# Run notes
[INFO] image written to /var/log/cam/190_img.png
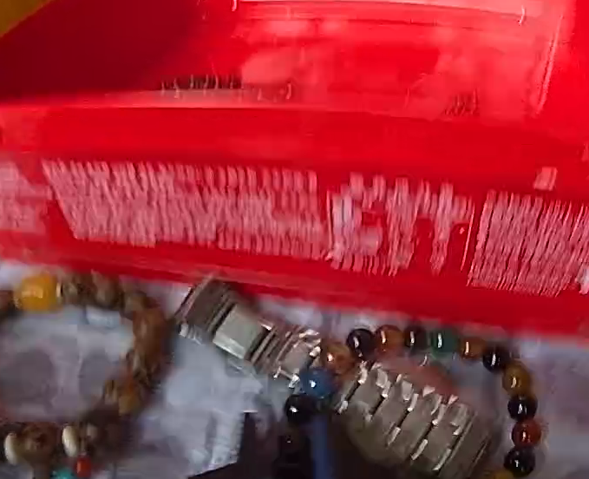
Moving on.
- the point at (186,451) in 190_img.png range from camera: 12.4 cm
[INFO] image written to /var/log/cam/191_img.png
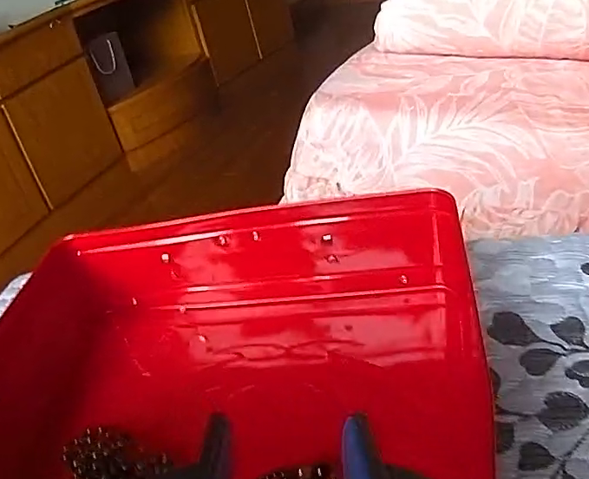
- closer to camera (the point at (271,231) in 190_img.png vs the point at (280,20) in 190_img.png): the point at (271,231) in 190_img.png
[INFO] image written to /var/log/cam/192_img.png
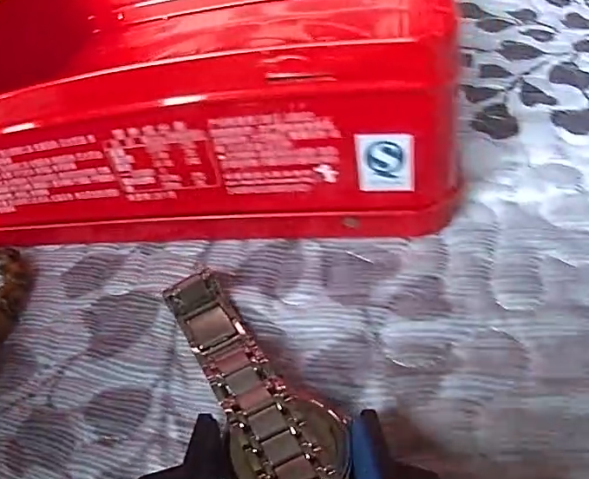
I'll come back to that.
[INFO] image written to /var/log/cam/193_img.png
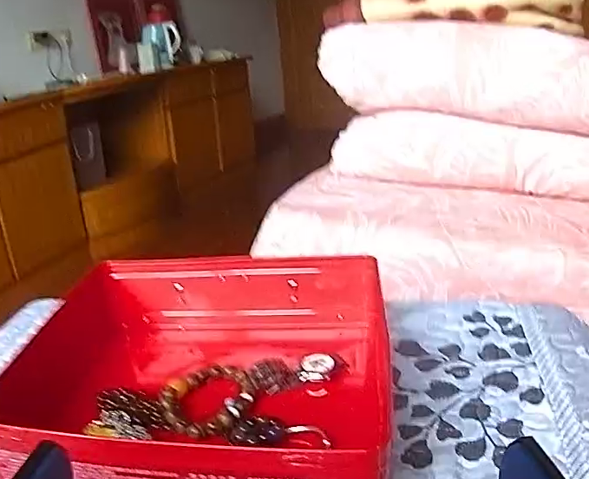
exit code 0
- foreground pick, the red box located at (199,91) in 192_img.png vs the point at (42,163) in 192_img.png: the red box located at (199,91) in 192_img.png
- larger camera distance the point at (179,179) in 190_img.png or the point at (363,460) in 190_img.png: the point at (179,179) in 190_img.png
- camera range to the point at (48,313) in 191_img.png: 29.8 cm
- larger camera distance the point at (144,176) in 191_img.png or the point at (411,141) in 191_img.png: the point at (144,176) in 191_img.png
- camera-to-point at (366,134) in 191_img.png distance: 69.5 cm
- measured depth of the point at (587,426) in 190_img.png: 11.7 cm
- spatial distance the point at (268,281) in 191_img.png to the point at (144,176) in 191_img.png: 166.9 cm
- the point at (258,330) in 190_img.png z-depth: 14.2 cm
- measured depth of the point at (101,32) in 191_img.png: 184.0 cm
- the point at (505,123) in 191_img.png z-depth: 61.1 cm
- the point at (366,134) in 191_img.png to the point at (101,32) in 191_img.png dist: 155.6 cm
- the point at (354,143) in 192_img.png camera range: 14.2 cm
